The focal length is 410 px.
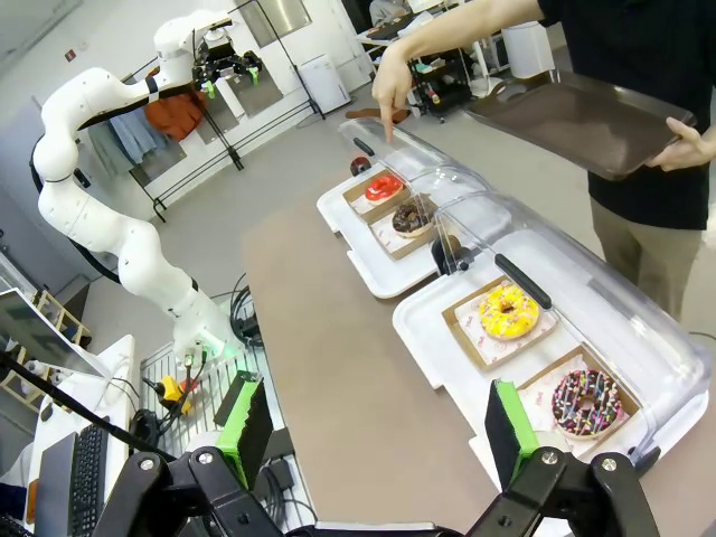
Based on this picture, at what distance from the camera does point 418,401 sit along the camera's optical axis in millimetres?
591

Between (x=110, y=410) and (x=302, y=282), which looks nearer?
(x=302, y=282)

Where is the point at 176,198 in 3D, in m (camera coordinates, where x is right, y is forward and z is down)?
(-1.977, 4.032, -0.857)

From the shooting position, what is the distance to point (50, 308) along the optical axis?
9.020 feet

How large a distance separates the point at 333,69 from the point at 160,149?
1918 millimetres

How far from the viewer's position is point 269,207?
3.02 meters

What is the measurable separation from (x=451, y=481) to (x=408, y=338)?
0.782 ft

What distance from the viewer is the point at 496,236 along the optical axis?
49.9cm

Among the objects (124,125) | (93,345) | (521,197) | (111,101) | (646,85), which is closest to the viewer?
(646,85)

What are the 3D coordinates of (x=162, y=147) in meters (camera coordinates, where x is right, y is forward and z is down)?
(-1.935, 3.541, -1.288)

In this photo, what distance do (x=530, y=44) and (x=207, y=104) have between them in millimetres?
3057

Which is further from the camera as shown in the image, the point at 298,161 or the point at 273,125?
the point at 273,125

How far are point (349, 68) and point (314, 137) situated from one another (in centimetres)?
98.8

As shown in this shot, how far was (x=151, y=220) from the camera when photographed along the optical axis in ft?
12.84

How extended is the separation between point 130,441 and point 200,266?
2.37 meters

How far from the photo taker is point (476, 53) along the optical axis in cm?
288.1

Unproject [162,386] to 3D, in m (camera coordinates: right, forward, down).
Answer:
(-0.508, 0.942, 0.281)

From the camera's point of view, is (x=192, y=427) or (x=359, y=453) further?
(x=192, y=427)

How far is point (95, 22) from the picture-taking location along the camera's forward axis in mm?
2592

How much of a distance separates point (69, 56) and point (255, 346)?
3651 millimetres

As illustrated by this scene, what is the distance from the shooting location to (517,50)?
2.77 metres

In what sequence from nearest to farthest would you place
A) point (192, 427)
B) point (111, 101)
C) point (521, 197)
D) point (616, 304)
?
point (616, 304) → point (111, 101) → point (192, 427) → point (521, 197)

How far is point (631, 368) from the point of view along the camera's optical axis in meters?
0.31
